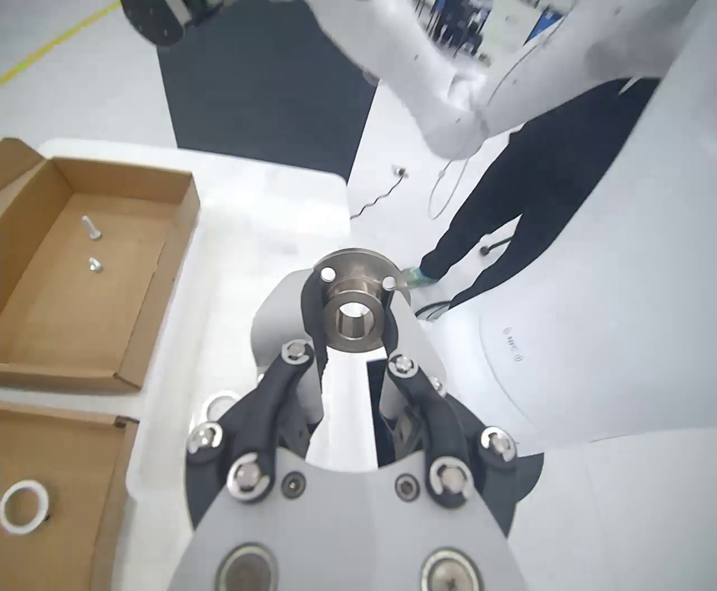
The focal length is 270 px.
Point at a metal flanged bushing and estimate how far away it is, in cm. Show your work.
Position in the image: (359, 280)
Edge pixels: (356, 248), (373, 350)
Span in the image = √((373 − 356)² + (350 − 248)²) = 103 px
True span ≈ 5.1 cm
Distance from the camera = focal length × true span ÷ span in the image = 270 × 5.1 ÷ 103 = 13.4 cm
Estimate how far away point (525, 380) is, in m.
0.281
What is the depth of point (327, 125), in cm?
104.3
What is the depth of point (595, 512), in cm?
115.0
